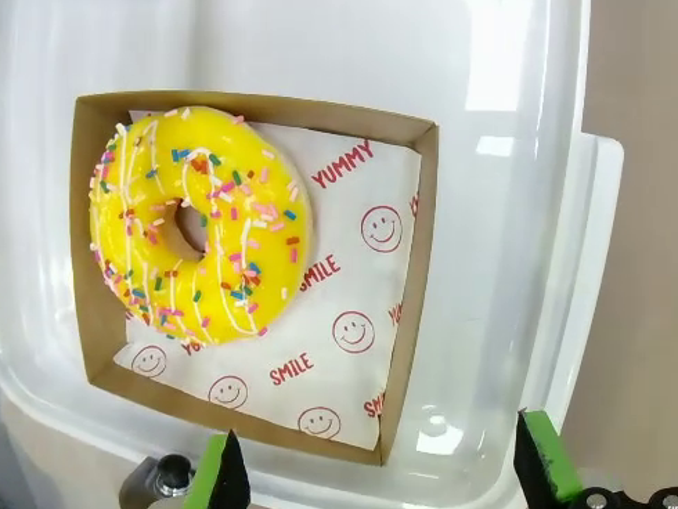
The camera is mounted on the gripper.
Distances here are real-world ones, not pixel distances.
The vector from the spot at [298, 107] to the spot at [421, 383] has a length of 0.12 meters.
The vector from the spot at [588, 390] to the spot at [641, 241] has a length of 0.07 meters.
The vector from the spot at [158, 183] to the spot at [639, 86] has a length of 0.18 meters.
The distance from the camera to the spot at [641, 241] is 0.17 meters.
